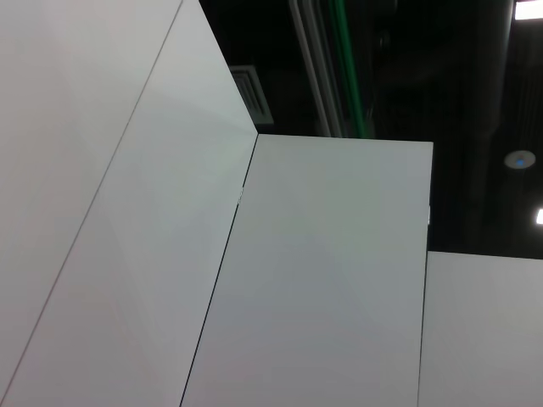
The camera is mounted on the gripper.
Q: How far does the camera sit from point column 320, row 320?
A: 0.94 m
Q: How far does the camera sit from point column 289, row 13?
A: 2.93 m
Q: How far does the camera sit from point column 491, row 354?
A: 1.42 m
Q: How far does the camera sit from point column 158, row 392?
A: 0.82 m
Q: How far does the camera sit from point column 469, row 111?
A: 3.62 m
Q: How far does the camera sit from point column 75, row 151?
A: 0.63 m
